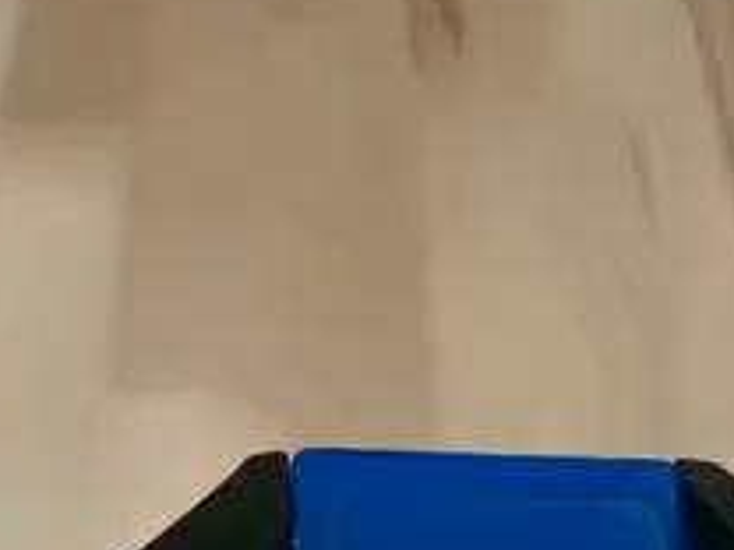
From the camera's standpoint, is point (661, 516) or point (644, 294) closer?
point (661, 516)

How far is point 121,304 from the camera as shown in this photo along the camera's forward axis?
0.344 m

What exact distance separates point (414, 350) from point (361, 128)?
0.085 m

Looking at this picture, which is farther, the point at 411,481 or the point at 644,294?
the point at 644,294

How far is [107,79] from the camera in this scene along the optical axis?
39.5 cm

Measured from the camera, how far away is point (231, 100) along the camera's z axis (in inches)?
15.16

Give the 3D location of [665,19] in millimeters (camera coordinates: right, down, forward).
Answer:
(101, -87, 390)

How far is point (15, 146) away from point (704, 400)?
0.234 metres

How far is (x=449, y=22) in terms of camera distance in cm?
39.7

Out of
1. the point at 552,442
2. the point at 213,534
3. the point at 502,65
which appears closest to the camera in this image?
the point at 213,534

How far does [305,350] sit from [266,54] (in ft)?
0.386

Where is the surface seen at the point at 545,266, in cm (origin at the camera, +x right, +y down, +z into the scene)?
(5.3, -0.2, 34.1)

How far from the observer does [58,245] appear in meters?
0.359

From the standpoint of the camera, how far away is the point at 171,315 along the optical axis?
0.341m

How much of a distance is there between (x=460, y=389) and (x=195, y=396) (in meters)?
0.075

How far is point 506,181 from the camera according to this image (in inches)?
14.10

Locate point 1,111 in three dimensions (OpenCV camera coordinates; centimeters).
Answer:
(-12.5, -5.6, 39.1)

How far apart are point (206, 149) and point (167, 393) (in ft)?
0.290

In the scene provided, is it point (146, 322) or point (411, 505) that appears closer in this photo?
point (411, 505)

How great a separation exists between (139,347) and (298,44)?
125 millimetres

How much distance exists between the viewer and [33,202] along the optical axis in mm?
368

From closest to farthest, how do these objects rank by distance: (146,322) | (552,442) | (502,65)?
(552,442) → (146,322) → (502,65)

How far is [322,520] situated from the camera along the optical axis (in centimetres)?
8.9
